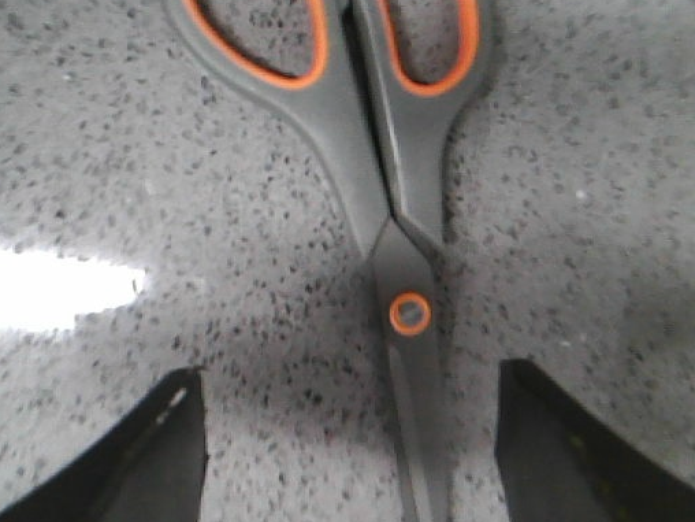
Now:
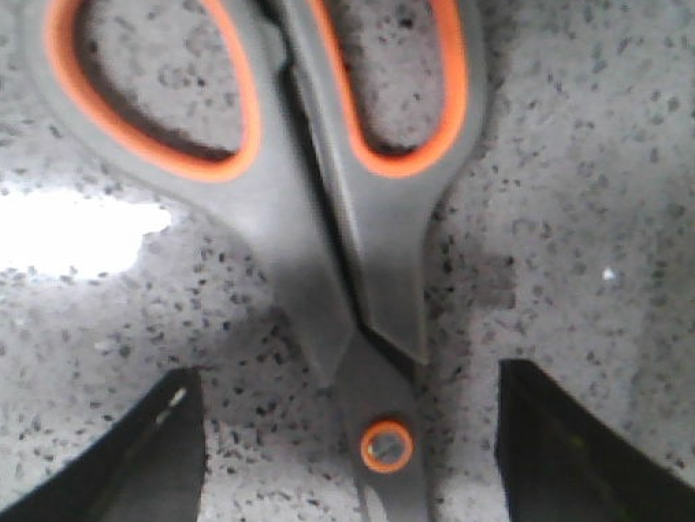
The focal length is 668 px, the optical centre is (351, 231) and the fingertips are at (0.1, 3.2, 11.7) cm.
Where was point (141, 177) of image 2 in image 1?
[234, 81]
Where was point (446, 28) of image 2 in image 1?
out of view
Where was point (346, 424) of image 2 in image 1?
[379, 294]
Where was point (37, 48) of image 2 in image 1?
out of view
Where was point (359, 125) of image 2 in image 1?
[397, 55]
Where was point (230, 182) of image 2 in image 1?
[300, 90]
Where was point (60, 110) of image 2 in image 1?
[182, 28]
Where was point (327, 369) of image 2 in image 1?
[366, 246]
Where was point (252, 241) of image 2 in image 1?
[314, 138]
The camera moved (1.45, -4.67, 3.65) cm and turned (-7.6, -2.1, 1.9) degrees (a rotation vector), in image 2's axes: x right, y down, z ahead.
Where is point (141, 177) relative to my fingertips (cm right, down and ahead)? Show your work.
In image 1: (234, 81)
Lens distortion: small
With the camera's turn undone = (234, 81) rotated by (7.6, 2.1, -1.9) degrees = (248, -11)
Disparity in y = -11 - 177 = -188 px
Pixels from centre = -11 - 231 = -242 px
Depth = (focal length * move down - pixels from centre * move ahead) / disparity = (668 * (-4.67) - (-242) * 3.65) / (-188) = (-3119.56 - (-883.3)) / (-188) = -2236.26 / (-188) = 11.9 cm
Right of the camera = (x - centre x) * depth / focal length = (141 - 351) * 11.9 / 668 = -3.7 cm
Down from the camera = (y - centre y) * depth / focal length = (177 - 231) * 11.9 / 668 = -1.0 cm
From the fingertips = (right, down, depth) - fingertips = (-3.7, -1.0, 11.9) - (0.1, 3.2, 11.7) = (-3.8, -4.2, 0.2) cm
Would the fingertips close on that exact spot? no
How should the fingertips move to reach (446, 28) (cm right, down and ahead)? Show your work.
In image 1: out of view, so can't triangulate
Depth by eye ~ 12.3 cm
Right of the camera = (x - centre x) * depth / focal length = (446 - 351) * 12.3 / 668 = 1.7 cm
Down from the camera = (y - centre y) * depth / focal length = (28 - 231) * 12.3 / 668 = -3.7 cm
From the fingertips = (right, down, depth) - fingertips = (1.7, -3.7, 12.3) - (0.1, 3.2, 11.7) = (1.6, -6.9, 0.6) cm
Would the fingertips close on that exact spot? no
